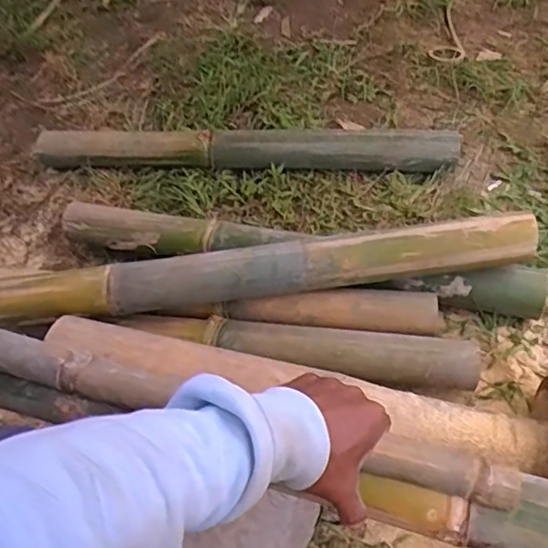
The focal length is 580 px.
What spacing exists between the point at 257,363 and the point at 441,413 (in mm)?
218

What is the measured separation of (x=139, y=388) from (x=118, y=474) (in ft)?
0.599

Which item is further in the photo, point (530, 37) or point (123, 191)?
point (530, 37)

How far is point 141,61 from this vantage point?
3.617ft

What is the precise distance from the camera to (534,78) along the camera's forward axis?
1.073 meters

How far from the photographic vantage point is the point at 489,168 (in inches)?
37.68

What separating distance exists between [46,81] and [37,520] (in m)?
1.017

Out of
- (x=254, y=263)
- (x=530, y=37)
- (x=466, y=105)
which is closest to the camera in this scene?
(x=254, y=263)

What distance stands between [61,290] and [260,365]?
0.277 meters

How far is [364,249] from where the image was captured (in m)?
0.717

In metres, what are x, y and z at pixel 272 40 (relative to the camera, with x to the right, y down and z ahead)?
(-0.004, -0.440, 1.100)

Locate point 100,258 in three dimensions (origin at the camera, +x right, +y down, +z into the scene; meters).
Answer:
(-0.270, -0.024, 0.906)

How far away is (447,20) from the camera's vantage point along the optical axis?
113.4 cm

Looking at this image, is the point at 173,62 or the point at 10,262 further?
the point at 173,62

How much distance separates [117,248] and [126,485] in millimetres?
589

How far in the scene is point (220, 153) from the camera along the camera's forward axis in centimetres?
93.1

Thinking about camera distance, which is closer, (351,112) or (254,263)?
(254,263)

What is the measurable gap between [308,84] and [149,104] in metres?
0.291

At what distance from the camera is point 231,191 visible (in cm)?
93.7

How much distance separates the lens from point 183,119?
102.8 cm

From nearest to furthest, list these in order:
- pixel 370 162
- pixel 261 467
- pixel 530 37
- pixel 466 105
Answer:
1. pixel 261 467
2. pixel 370 162
3. pixel 466 105
4. pixel 530 37

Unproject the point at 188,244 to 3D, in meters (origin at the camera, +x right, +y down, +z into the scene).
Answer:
(-0.123, -0.042, 0.833)

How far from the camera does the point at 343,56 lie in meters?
1.092
